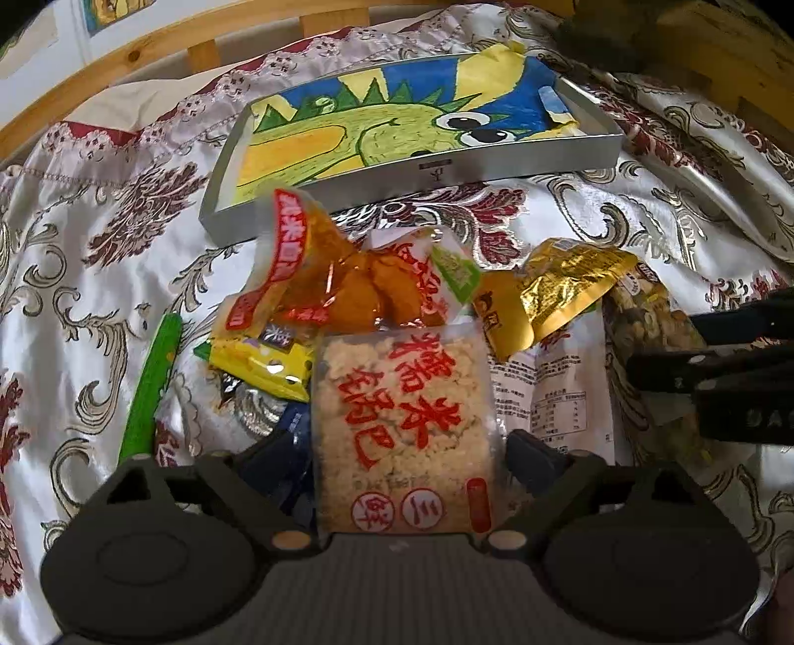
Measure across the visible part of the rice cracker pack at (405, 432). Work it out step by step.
Real size ≈ 7.6 cm
Edges: (313, 441), (496, 425)
Apparent size = √((496 − 313)² + (441 − 425)²) = 184 px
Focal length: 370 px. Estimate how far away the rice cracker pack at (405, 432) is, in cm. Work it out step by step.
Depth = focal length × real size ÷ apparent size = 370 × 7.6 ÷ 184 = 15.3 cm
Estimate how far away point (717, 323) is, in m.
0.164
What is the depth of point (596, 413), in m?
0.145
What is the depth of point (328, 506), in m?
0.130
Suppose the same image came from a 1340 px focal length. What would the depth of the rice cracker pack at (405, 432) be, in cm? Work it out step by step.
Depth = focal length × real size ÷ apparent size = 1340 × 7.6 ÷ 184 = 55.3 cm
